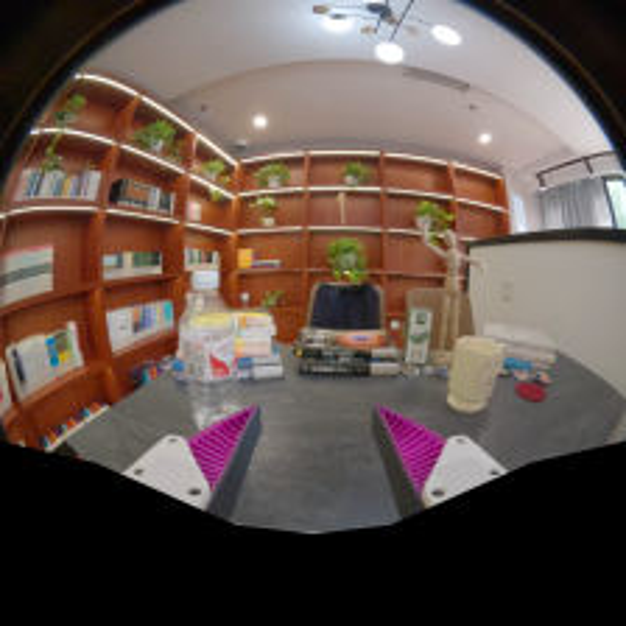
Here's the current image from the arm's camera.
the surface at <347, 428>/the surface at <476, 308> closer to camera: the surface at <347, 428>
nearer to lens (the pale cream cup / the surface at <384, 512>): the surface at <384, 512>
the potted plant near <347, 261> camera distance: 2333 mm
